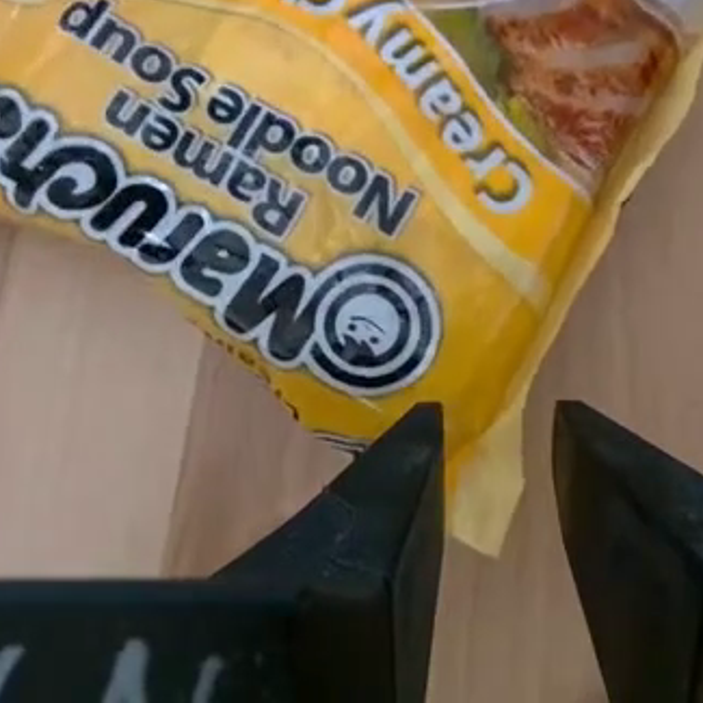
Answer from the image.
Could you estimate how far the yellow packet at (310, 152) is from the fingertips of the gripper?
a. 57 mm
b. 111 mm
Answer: a
